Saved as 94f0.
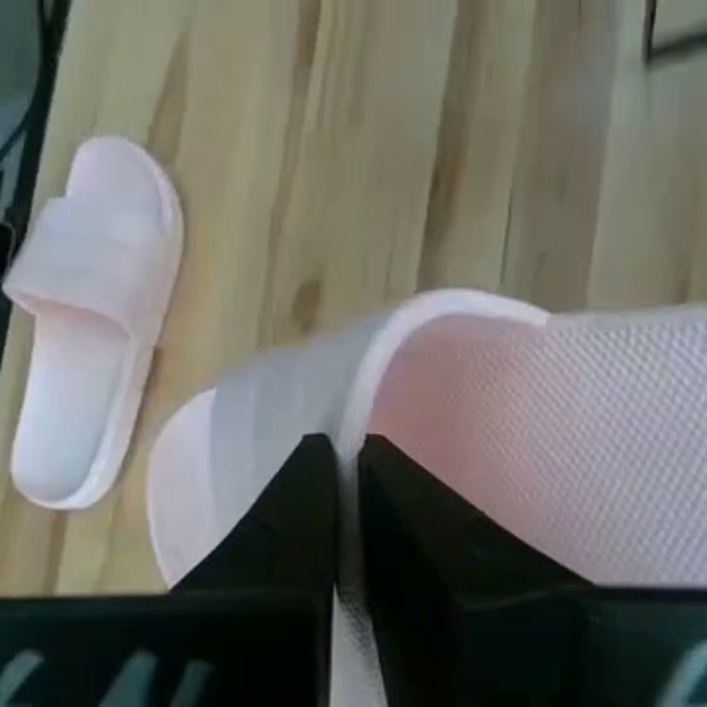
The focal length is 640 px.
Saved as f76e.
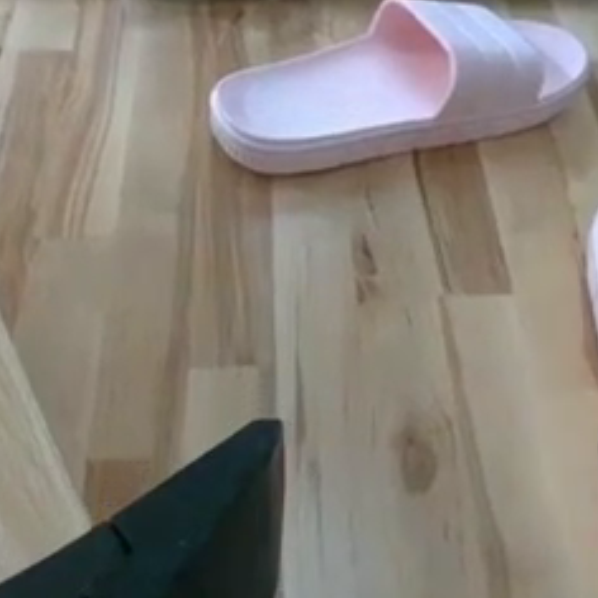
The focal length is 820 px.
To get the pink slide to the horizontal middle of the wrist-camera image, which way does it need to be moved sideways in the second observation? Left.
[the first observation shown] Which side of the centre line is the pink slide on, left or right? Left.
